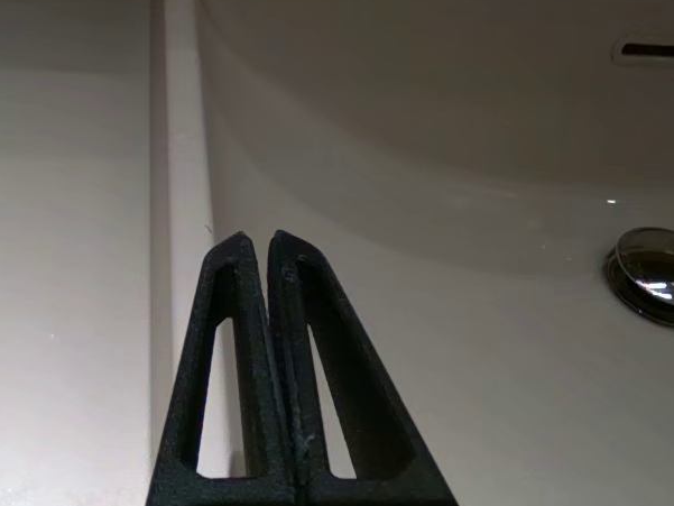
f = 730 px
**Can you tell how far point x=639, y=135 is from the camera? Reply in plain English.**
The distance between the lens and point x=639, y=135 is 51.6 centimeters.

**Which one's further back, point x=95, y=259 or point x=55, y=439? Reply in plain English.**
From the camera's viewpoint, the farther of point x=95, y=259 and point x=55, y=439 is point x=95, y=259.

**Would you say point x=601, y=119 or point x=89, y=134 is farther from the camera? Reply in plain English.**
Between point x=601, y=119 and point x=89, y=134, the greater distance from the camera belongs to point x=601, y=119.

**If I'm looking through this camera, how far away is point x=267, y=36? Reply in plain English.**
The camera is separated from point x=267, y=36 by 43.2 centimeters.

